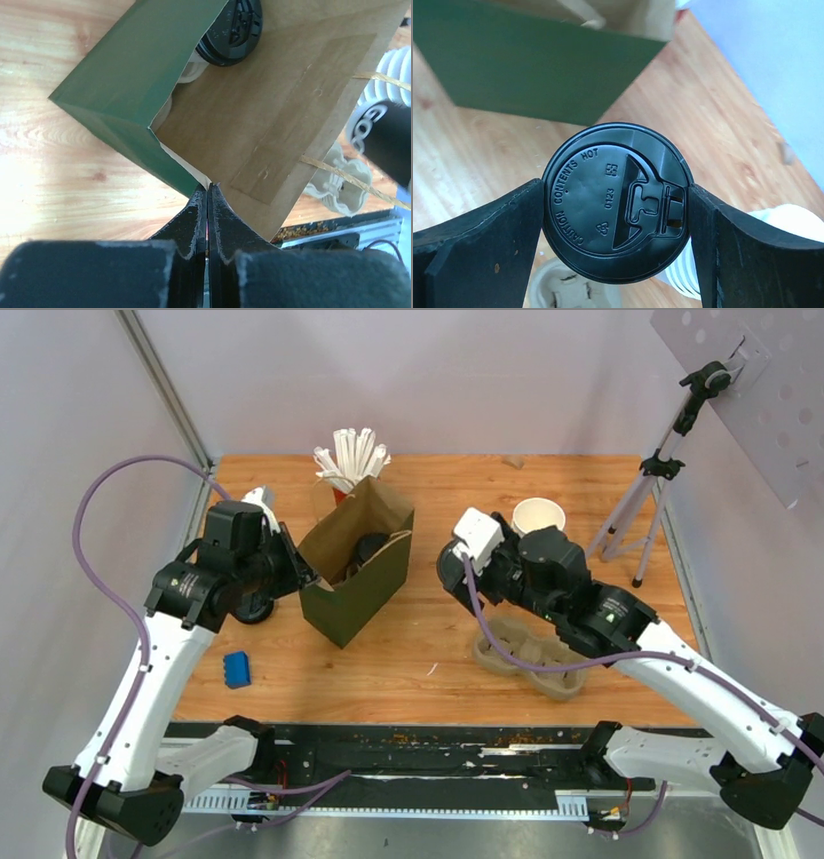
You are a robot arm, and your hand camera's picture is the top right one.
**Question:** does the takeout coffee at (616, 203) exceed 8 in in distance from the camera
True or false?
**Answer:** false

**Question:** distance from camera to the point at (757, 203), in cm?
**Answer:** 55.4 cm

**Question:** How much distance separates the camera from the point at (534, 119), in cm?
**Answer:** 45.5 cm

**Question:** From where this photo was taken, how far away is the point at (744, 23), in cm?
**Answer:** 58.1 cm

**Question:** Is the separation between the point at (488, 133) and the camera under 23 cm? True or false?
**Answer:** false

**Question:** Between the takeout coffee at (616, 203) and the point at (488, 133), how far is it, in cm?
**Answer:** 35.1 cm

